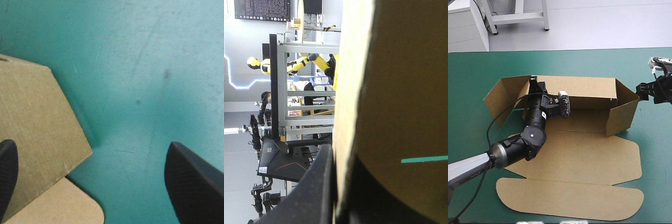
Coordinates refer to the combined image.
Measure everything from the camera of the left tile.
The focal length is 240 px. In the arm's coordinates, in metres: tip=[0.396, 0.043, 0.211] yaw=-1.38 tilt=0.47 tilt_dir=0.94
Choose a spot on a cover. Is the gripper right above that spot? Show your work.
Cover: at (41, 120)
Going straight down, the gripper lands at: (132, 123)
Offset right in the image ≈ -0.063 m
Offset up in the image ≈ 0.008 m
Image right, in the arm's axes = (cos(yaw), sin(yaw)) = (cos(-1.38), sin(-1.38)) = (0.190, -0.982)
Image up, in the arm's axes = (-sin(yaw), cos(yaw)) = (0.982, 0.190)
Move = offset right * image right + offset up * image up = -0.063 * (0.190, -0.982) + 0.008 * (0.982, 0.190) = (-0.004, 0.063) m
New position = tip + move = (0.396, 0.043) + (-0.004, 0.063) = (0.392, 0.106) m
Distance to move = sqrt((-0.004)^2 + 0.063^2) = 0.063 m
Lined up (within 0.02 m)? 0.063 >= 0.02, so no
